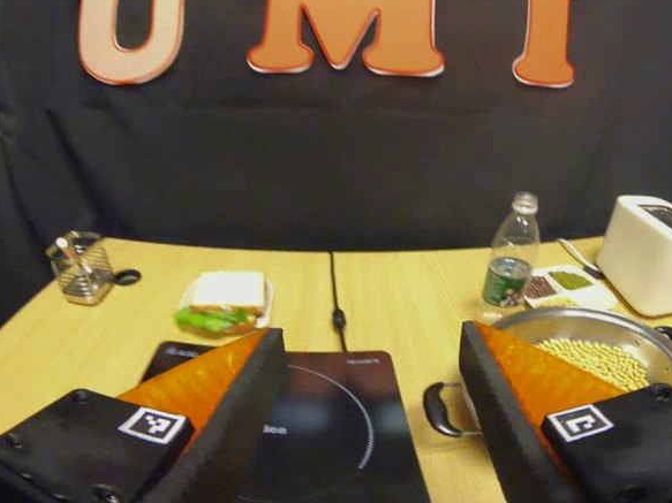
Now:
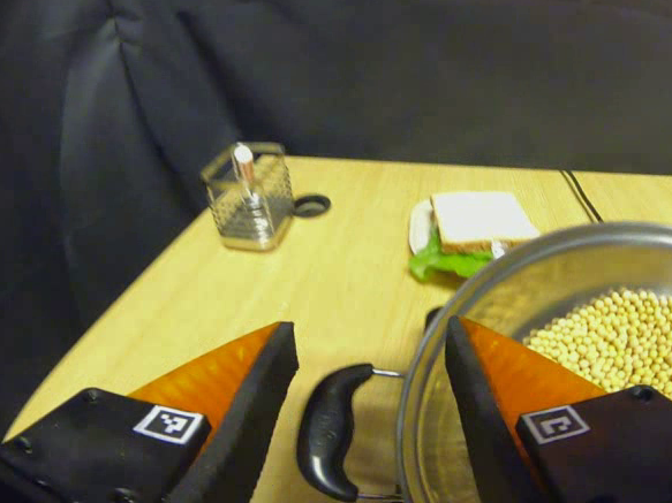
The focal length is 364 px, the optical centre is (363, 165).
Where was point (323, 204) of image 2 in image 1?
[137, 276]
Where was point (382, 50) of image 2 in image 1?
[183, 155]
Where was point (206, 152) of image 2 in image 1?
[60, 231]
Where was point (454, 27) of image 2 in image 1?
[235, 136]
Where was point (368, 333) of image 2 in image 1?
[138, 363]
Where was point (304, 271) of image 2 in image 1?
[114, 322]
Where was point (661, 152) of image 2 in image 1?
[445, 229]
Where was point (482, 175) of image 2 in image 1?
[265, 256]
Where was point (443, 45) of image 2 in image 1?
[227, 151]
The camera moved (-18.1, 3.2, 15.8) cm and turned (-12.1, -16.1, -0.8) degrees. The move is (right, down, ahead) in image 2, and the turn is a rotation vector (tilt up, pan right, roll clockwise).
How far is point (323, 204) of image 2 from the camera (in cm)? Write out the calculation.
Same point in image 1: (137, 276)
Lens distortion: too large to triangulate
Depth ≈ 48.9 cm
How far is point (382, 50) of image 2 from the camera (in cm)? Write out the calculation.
Same point in image 1: (183, 155)
Lens distortion: too large to triangulate
Depth ≈ 52.5 cm
